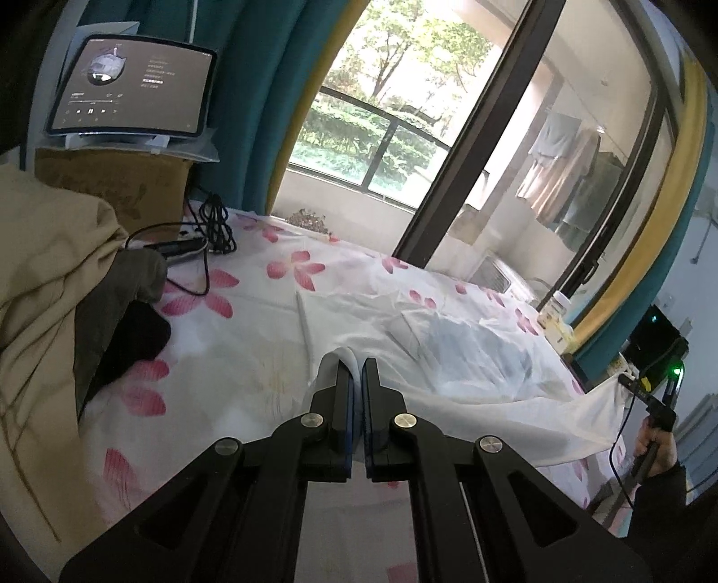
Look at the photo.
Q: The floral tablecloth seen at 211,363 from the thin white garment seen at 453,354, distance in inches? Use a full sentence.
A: The segment joining the floral tablecloth seen at 211,363 and the thin white garment seen at 453,354 has a length of 12.3 in.
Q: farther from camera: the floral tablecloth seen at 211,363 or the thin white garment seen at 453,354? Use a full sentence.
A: When the floral tablecloth seen at 211,363 and the thin white garment seen at 453,354 are compared by camera distance, the farther is the thin white garment.
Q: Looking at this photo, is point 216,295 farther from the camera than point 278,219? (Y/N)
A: N
